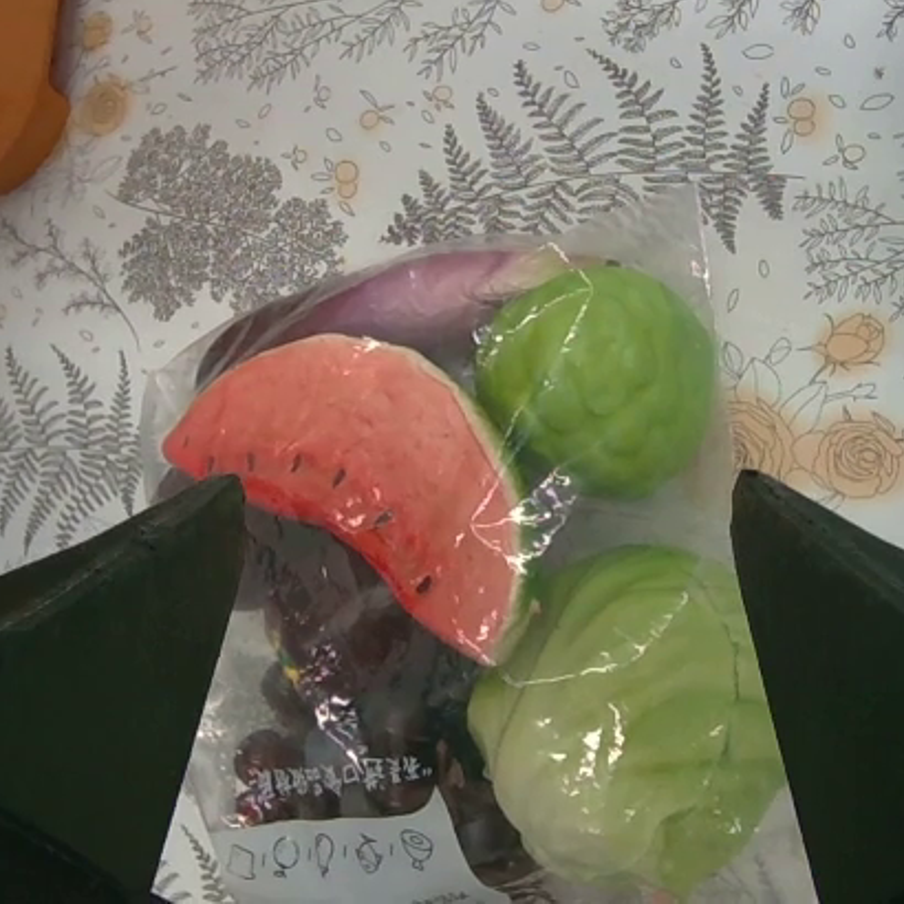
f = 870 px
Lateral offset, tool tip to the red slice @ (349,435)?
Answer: Left by 4.4 cm.
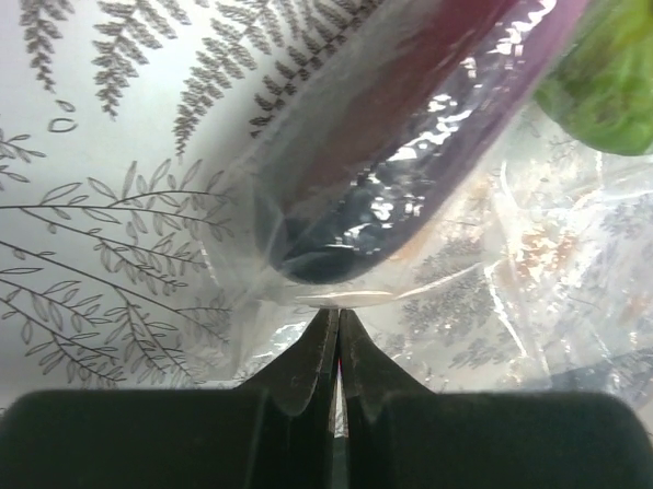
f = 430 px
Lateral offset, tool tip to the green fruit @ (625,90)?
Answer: Right by 8.7 cm.
